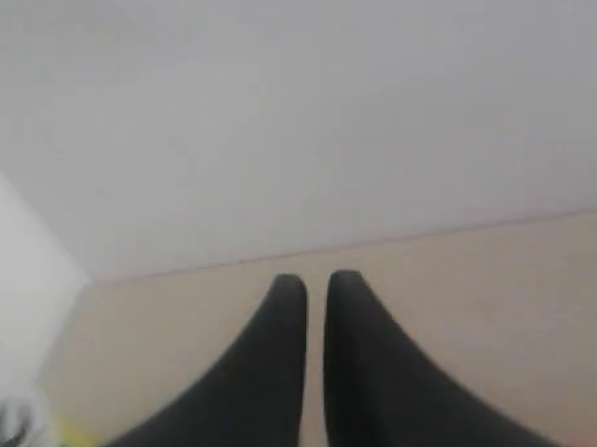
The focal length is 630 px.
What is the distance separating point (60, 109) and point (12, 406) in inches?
10.69

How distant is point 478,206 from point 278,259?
8.52 inches

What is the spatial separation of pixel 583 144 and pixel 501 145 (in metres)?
0.067

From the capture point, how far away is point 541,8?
445 millimetres

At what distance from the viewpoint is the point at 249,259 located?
683 millimetres

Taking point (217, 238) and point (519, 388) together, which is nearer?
point (519, 388)

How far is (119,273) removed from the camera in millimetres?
725

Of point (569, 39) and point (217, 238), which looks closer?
point (569, 39)

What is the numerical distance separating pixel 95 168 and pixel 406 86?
308 millimetres

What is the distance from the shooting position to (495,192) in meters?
0.574

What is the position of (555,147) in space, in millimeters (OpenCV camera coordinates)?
(219, -64, 530)

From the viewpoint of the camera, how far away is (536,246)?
1.870ft

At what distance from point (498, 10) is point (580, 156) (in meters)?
0.161

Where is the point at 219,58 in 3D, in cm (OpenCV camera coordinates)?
(-6.4, -13.4, 50.6)

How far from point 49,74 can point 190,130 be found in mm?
125

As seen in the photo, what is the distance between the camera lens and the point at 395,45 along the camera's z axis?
1.572 feet

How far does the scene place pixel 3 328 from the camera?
0.627 meters

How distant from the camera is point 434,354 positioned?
0.516 m

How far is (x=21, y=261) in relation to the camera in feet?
2.134

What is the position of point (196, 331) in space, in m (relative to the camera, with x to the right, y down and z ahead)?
(-0.100, 0.105, 0.635)
